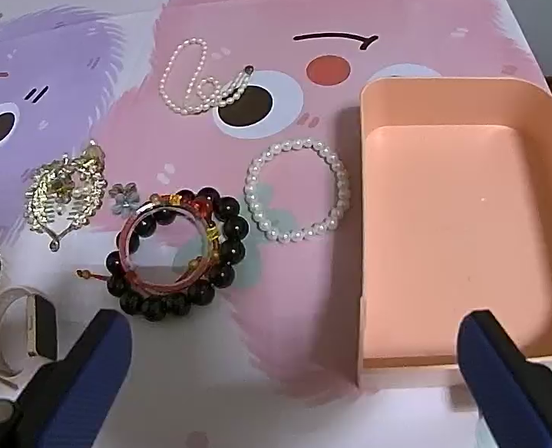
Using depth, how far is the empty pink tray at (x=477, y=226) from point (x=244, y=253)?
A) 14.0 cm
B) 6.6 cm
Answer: A
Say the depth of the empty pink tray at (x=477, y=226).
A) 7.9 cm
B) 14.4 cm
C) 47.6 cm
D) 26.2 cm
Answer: D
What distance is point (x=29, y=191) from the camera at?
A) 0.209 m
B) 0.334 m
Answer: B
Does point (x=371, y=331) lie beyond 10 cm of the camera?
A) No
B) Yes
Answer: B
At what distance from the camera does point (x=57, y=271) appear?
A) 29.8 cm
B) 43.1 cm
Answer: A
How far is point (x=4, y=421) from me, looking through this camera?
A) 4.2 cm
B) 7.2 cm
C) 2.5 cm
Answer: B
